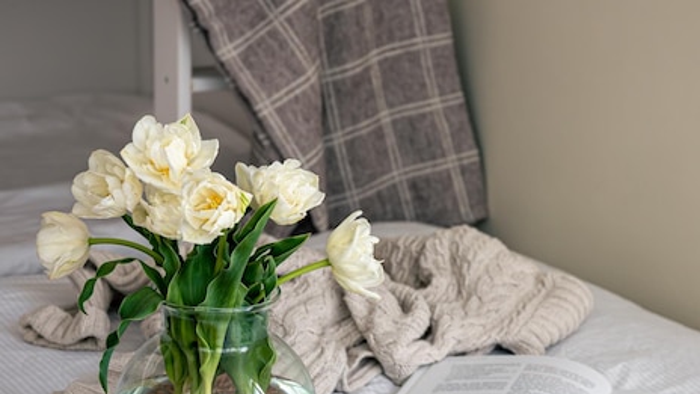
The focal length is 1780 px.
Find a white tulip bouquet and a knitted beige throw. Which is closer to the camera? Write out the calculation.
White tulip bouquet: pixel (196, 257), depth: about 159.5 cm
Knitted beige throw: pixel (368, 331), depth: about 206.6 cm
Comparison: 159.5 < 206.6
Closer: white tulip bouquet
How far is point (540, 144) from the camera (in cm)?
272.7
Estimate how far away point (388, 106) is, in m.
2.773
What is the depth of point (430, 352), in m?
2.070
